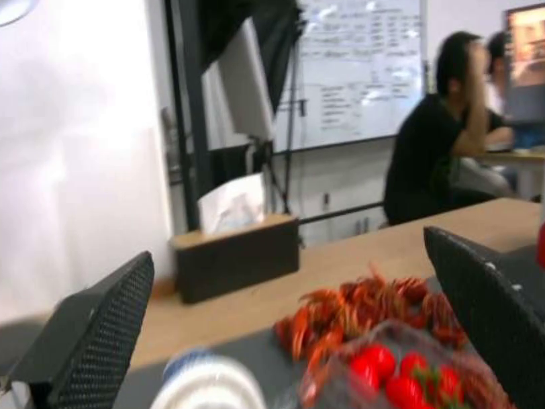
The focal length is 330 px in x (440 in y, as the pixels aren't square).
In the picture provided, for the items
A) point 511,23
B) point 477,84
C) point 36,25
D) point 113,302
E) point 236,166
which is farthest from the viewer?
point 236,166

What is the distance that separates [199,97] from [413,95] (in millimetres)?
2590

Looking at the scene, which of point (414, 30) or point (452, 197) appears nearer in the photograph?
point (452, 197)

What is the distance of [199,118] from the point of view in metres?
0.731

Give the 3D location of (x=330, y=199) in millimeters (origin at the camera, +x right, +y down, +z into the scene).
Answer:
(516, -29, 2953)

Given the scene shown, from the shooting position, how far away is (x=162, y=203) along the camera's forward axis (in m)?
0.568

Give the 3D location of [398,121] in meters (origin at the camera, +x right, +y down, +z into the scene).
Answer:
(1.071, -0.531, 2.850)

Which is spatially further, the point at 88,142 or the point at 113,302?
the point at 88,142

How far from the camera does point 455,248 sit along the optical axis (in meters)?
0.104

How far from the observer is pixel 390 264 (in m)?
0.628

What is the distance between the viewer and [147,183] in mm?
561

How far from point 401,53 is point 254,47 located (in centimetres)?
206.7

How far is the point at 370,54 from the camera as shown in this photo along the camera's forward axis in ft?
8.791

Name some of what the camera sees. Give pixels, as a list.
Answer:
- cup [205, 407]

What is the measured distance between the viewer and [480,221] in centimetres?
78.2

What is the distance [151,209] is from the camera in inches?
22.22

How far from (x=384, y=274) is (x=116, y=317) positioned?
0.558 metres
